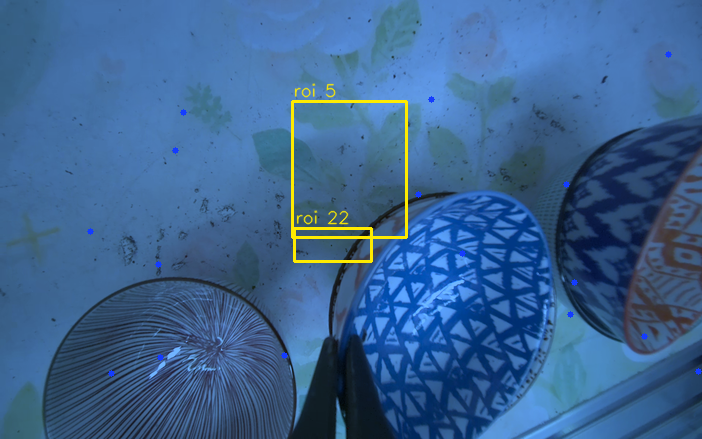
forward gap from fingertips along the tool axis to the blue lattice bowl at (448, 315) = 49mm.
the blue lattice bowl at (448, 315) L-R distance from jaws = 68mm to the right.
